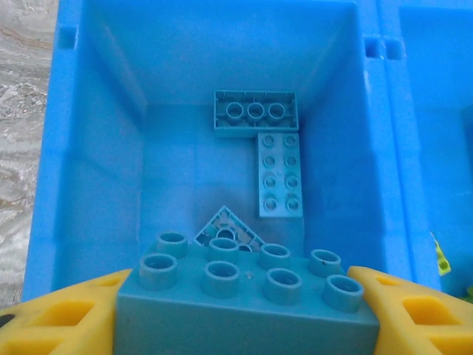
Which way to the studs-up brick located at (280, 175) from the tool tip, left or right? Right.
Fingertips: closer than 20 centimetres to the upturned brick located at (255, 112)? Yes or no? Yes.
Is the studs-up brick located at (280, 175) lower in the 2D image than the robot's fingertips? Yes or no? No.
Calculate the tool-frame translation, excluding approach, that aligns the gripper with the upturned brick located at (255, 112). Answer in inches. Right by 0.3 inches / up by 0.8 inches.
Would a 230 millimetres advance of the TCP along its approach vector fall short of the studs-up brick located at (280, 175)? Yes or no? No.
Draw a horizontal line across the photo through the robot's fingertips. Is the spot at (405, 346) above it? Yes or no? No.
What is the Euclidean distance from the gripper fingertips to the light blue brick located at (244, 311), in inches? Around 1.2 inches.
